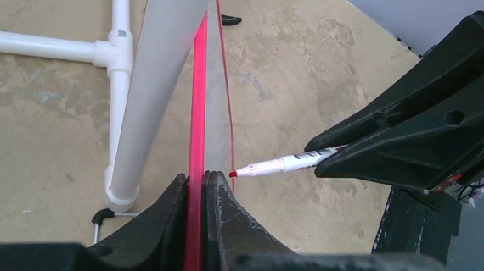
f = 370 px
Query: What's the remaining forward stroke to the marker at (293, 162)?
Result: 4.5 cm
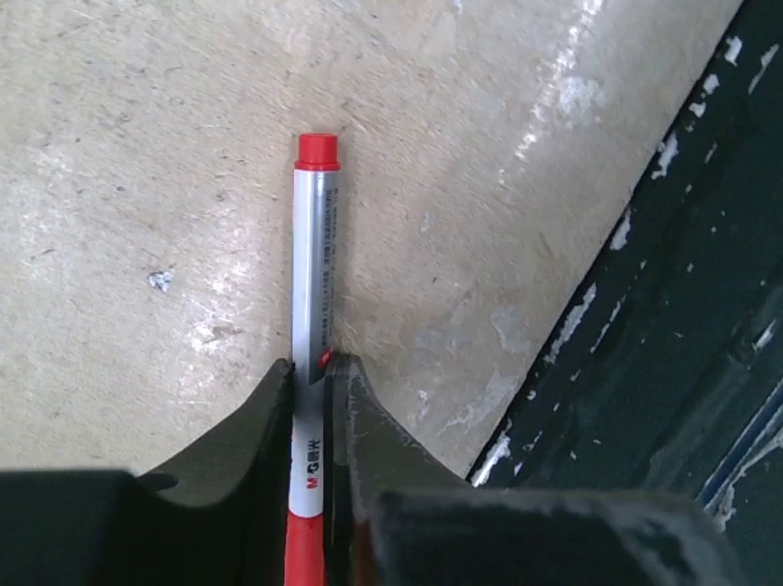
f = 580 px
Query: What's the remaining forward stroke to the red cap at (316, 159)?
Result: 2.3 cm
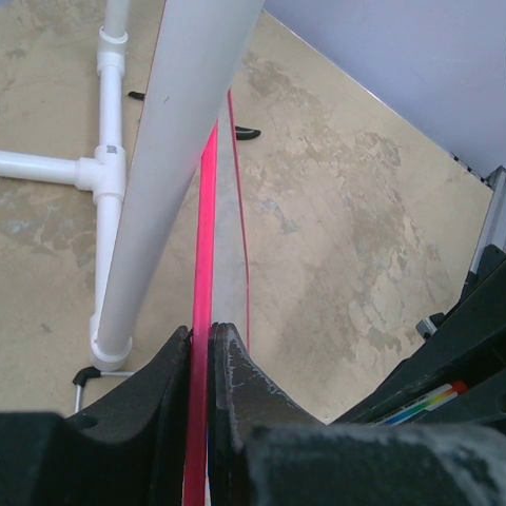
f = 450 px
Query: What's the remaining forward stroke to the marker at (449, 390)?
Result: 1.0 cm
